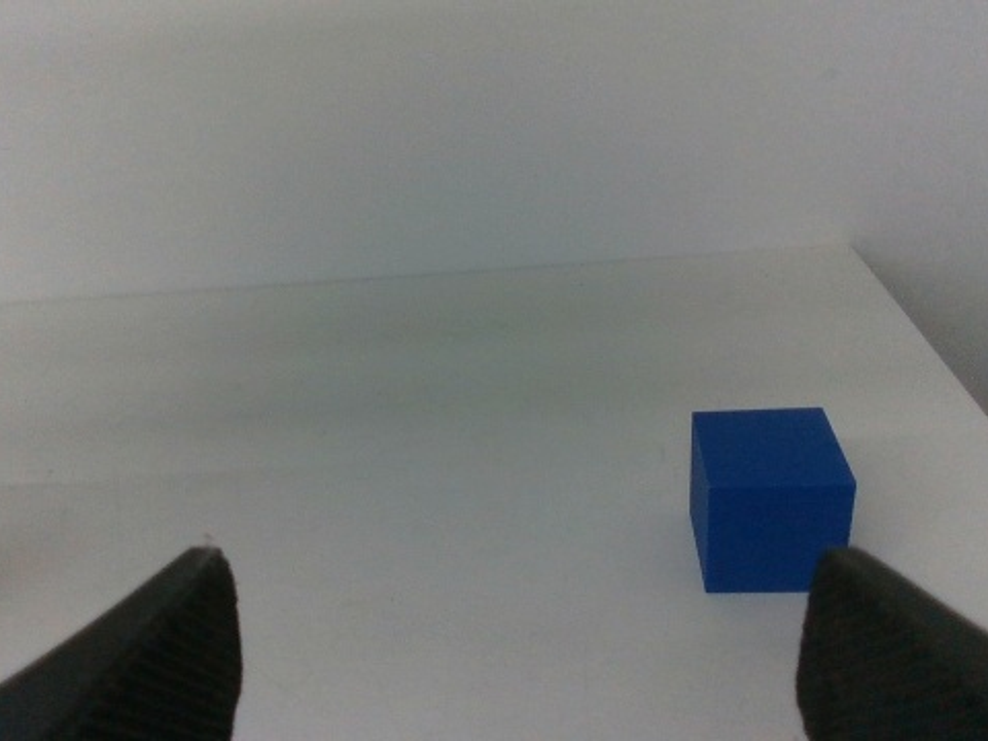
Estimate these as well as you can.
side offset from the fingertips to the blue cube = right by 9.9 cm
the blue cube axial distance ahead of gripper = 19.2 cm
